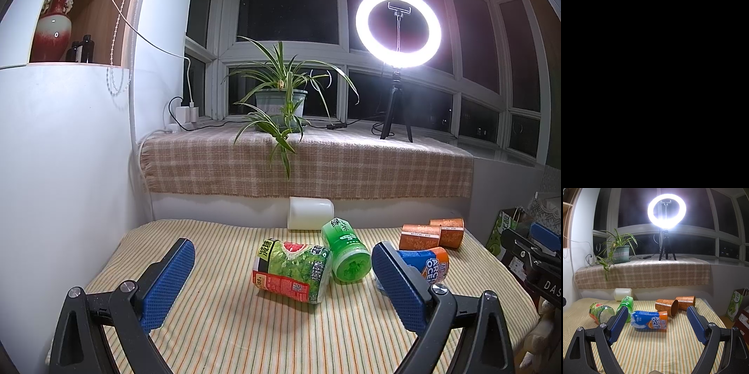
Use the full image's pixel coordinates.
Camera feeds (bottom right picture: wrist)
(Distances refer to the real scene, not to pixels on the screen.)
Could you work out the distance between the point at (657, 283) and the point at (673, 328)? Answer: 254 millimeters
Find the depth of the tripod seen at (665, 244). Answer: 506 millimeters
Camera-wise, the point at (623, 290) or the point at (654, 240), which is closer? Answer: the point at (623, 290)
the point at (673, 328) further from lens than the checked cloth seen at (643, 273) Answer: no
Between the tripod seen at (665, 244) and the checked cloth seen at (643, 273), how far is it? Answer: 225 millimeters
